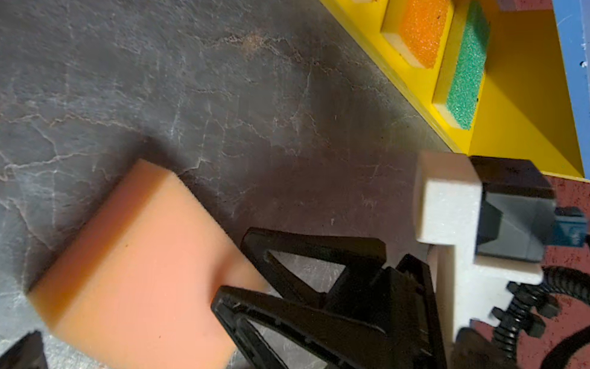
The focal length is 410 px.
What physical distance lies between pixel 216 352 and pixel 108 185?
0.314 feet

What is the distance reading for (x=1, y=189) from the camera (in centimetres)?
14.6

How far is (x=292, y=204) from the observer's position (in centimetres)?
29.6

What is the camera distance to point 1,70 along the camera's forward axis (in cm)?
13.5

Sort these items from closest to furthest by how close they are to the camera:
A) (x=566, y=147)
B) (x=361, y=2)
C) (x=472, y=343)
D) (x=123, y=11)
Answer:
1. (x=472, y=343)
2. (x=123, y=11)
3. (x=361, y=2)
4. (x=566, y=147)

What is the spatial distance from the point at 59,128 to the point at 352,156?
0.242 m

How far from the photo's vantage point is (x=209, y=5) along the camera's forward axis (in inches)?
7.95

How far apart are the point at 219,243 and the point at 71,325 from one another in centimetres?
7.2

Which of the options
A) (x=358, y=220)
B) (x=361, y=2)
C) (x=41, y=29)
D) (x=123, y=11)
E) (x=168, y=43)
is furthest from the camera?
(x=358, y=220)

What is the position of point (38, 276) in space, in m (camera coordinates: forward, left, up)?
(0.165, 0.107, -0.035)

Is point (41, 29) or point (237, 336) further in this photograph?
point (237, 336)

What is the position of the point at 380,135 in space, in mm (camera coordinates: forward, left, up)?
(385, -77, 44)

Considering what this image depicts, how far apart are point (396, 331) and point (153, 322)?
0.352 ft

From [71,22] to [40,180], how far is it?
62 mm

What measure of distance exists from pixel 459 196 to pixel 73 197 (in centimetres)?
16.2

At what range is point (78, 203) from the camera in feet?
0.562

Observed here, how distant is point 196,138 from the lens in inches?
8.47

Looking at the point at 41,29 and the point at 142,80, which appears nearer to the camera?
the point at 41,29

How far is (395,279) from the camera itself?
0.228 meters

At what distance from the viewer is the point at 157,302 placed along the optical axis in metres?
0.179

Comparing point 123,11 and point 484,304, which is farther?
point 484,304

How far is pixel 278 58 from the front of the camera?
254 mm

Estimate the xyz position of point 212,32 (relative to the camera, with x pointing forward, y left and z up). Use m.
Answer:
(0.208, 0.045, 0.077)
